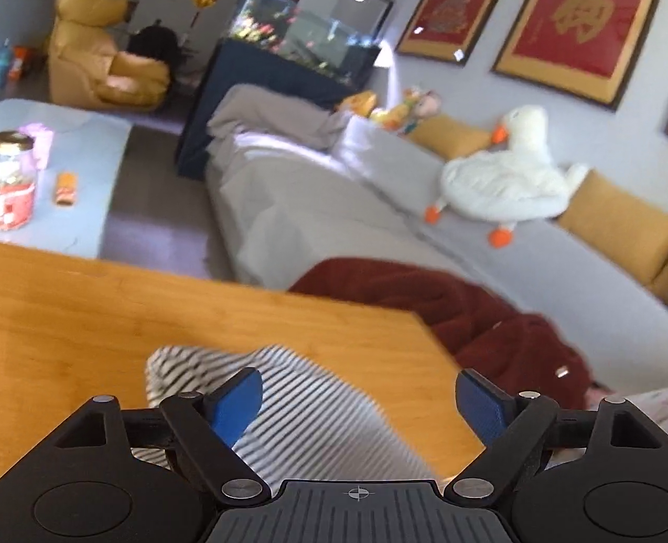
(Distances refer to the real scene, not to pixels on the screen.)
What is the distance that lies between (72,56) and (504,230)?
227.3cm

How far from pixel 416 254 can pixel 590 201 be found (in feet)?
2.023

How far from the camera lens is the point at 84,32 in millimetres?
1728

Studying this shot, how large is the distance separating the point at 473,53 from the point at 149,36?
2791mm

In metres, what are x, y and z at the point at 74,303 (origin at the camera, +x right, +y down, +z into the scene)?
(-0.228, 0.026, 0.289)

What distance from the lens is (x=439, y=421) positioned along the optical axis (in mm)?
365

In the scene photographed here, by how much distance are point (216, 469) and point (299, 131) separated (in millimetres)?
2185

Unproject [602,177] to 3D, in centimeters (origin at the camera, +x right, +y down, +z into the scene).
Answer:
(89.6, -32.6, 107.2)

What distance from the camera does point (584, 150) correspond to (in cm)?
117.9

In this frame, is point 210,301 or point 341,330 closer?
point 210,301

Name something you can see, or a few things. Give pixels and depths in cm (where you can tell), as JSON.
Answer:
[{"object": "wooden table", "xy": [67, 311], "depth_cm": 27.6}, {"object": "sofa", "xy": [356, 196]}]

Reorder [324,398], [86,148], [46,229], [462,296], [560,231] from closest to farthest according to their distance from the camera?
1. [324,398]
2. [46,229]
3. [462,296]
4. [86,148]
5. [560,231]

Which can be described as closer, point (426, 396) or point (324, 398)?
point (324, 398)

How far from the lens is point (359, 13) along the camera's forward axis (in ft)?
9.017

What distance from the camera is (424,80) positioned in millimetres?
1987

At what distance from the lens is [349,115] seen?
212.6 cm

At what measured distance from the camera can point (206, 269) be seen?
1.448m

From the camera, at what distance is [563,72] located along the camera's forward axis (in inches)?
48.96
